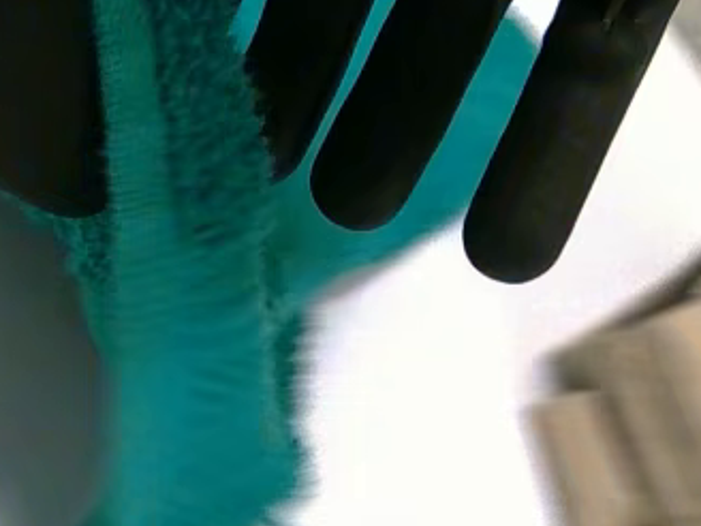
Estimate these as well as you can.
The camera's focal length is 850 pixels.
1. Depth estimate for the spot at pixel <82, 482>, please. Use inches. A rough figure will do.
That's 6 inches.
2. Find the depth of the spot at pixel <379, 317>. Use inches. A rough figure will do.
The camera is 10 inches from the spot at pixel <379, 317>.
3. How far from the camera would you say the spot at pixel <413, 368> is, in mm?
I'd say 245 millimeters.
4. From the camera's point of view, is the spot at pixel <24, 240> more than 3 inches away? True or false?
True
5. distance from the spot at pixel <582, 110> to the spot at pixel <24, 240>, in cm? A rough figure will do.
Around 11 centimeters, point to point.
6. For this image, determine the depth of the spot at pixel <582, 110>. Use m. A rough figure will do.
That's 0.12 meters.
